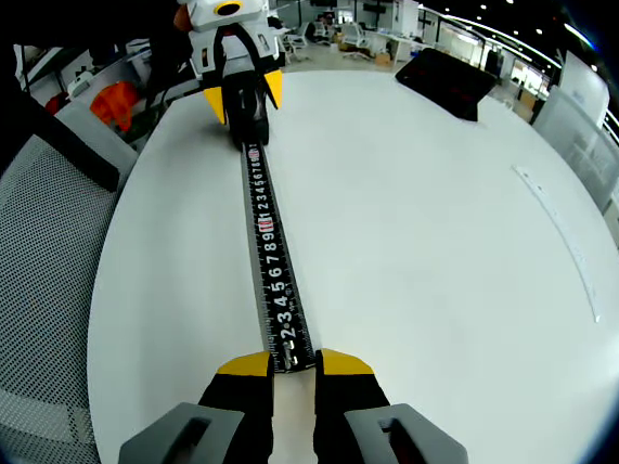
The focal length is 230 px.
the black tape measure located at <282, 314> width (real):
2.5 centimetres
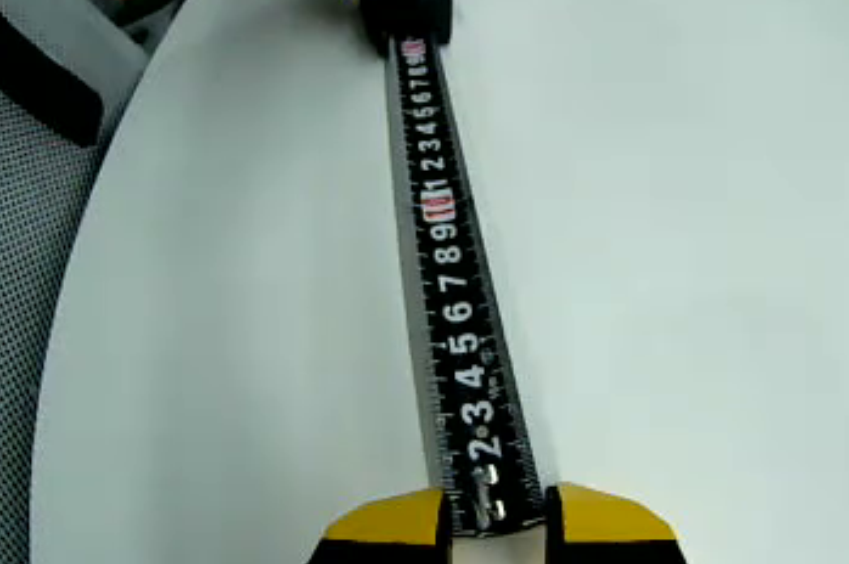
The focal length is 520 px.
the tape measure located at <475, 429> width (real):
2.6 centimetres
